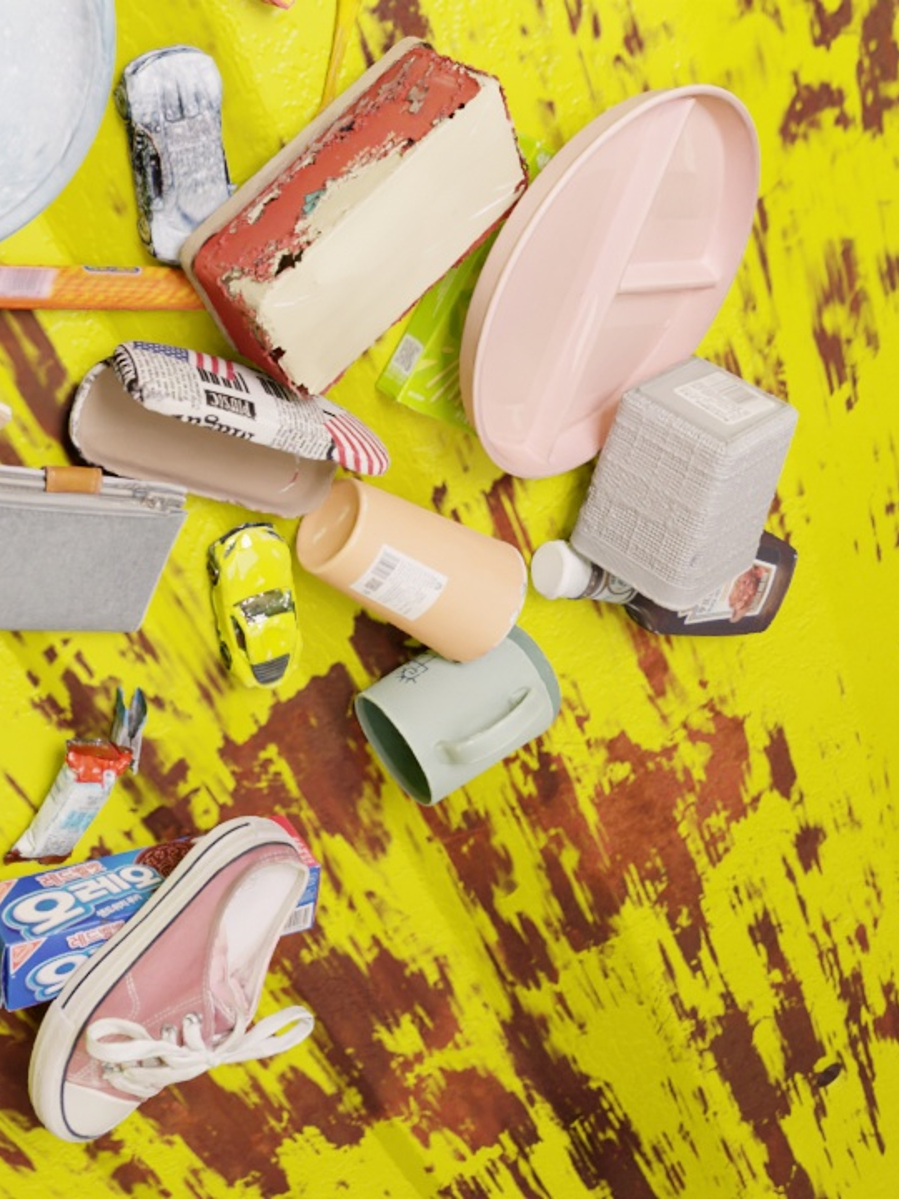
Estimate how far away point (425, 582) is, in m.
0.845
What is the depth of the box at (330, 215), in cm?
74.5
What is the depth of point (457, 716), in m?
0.894
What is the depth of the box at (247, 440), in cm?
78.4
